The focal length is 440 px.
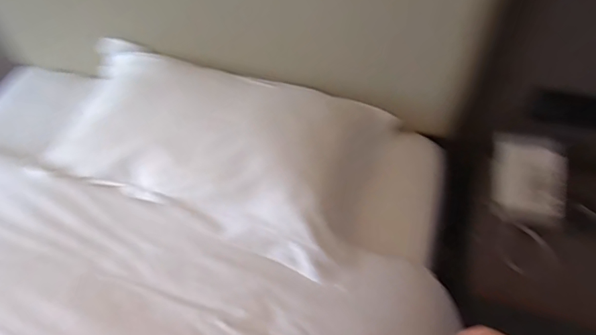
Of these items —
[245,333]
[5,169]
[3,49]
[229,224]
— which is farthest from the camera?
[3,49]

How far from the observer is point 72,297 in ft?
2.587

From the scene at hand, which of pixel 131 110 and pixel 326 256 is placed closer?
pixel 326 256

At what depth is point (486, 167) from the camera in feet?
3.842

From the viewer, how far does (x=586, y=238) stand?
1051mm

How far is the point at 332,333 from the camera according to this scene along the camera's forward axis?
0.772m

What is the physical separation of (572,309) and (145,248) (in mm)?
909

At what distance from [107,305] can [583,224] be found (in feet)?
3.497

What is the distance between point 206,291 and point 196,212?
17.4 cm

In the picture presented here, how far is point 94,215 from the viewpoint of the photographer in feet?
3.012

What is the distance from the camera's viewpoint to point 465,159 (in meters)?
1.178

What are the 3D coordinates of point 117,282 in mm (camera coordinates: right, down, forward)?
(-351, 223, 821)

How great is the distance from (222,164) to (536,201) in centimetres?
73.7

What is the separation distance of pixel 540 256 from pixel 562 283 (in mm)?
68

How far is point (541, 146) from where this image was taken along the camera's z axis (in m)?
1.093

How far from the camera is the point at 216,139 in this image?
0.923 metres

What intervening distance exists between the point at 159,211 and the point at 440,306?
0.611 metres

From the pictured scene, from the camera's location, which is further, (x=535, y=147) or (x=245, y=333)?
(x=535, y=147)

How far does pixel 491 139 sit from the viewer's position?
1152 mm

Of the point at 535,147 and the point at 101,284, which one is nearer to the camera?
the point at 101,284

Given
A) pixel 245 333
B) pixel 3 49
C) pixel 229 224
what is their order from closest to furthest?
pixel 245 333 → pixel 229 224 → pixel 3 49

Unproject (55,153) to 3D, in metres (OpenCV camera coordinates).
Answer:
(-0.590, -0.034, 1.025)

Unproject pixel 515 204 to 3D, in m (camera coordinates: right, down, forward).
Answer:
(0.512, 0.089, 1.077)
